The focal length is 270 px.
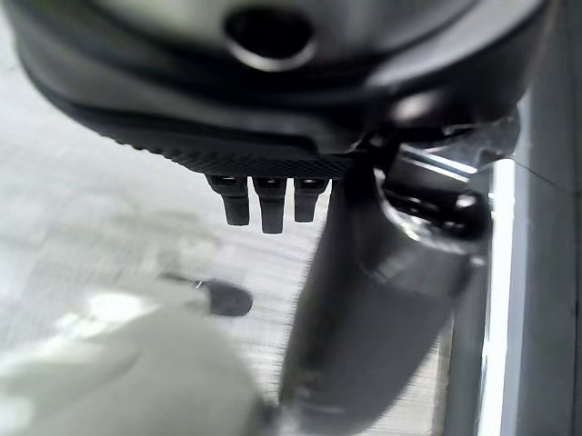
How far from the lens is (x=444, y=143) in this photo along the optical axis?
6.1cm

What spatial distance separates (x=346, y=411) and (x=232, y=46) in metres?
0.095

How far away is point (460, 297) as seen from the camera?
0.214 feet

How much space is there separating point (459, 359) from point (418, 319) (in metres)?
0.791

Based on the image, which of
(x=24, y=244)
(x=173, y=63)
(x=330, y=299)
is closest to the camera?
(x=173, y=63)

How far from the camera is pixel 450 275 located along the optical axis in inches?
2.40

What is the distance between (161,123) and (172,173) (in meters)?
0.575

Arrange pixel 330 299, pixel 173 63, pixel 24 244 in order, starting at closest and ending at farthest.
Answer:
pixel 173 63 → pixel 330 299 → pixel 24 244

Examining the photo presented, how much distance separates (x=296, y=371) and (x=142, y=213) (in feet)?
1.833

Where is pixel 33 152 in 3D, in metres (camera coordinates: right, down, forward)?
(-0.489, -0.140, 0.498)

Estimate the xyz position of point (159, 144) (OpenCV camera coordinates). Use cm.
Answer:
(-3.3, -1.9, 6.4)

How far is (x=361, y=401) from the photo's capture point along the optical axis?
0.080 meters

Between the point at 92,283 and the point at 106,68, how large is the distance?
1.918 ft

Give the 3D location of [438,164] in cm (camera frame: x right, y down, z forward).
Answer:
(3.0, -1.4, 6.2)

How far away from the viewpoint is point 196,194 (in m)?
0.580

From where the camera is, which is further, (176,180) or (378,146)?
(176,180)

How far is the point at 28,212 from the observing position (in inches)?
19.07

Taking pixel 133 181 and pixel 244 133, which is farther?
pixel 133 181

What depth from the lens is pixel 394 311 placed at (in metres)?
0.065

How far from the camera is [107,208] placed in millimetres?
524

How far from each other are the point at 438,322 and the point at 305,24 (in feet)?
0.222

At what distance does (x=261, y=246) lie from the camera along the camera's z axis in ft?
2.020
